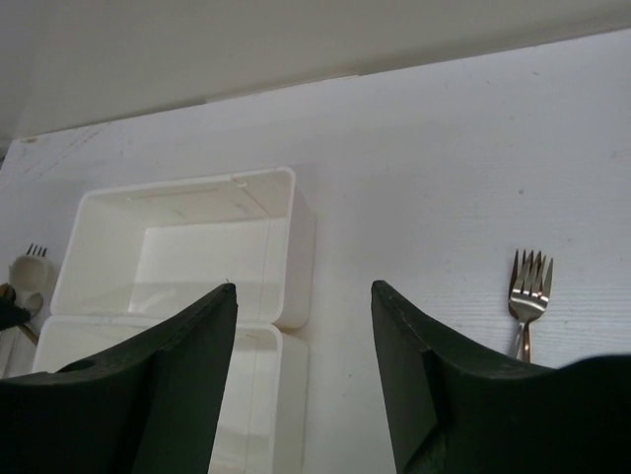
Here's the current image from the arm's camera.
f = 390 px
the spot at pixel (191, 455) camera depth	0.095 meters
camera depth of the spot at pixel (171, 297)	0.459 meters
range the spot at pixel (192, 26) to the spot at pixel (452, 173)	0.328 meters
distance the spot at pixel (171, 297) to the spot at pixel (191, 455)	0.391 meters
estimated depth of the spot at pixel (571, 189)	0.350 meters
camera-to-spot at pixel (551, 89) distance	0.386 meters
